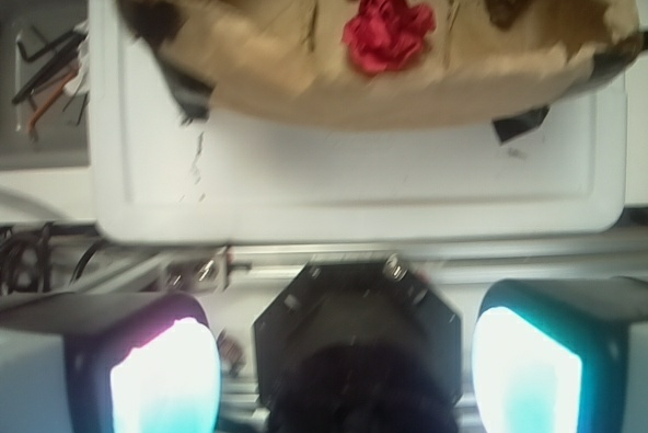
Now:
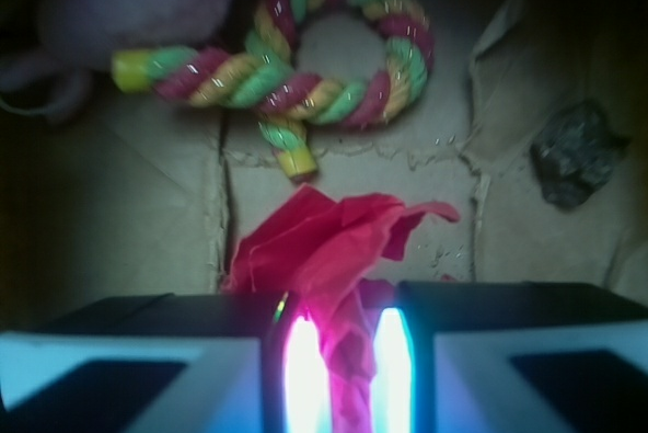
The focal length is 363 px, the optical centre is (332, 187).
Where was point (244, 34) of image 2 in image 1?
out of view
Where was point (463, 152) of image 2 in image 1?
out of view
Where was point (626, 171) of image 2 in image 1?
[539, 8]
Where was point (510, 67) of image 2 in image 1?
out of view
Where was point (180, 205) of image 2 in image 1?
[287, 1]
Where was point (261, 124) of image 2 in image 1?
out of view
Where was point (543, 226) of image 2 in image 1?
[488, 36]
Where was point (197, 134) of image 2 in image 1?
out of view
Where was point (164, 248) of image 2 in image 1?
[277, 23]
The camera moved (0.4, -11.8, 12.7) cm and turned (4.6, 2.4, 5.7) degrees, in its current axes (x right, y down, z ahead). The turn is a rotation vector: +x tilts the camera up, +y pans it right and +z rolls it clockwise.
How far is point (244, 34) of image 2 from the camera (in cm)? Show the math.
Same point in image 1: out of view, so can't triangulate
Estimated depth ≈ 13.8 cm
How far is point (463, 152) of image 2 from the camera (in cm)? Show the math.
Same point in image 1: out of view, so can't triangulate
Estimated depth ≈ 14.7 cm
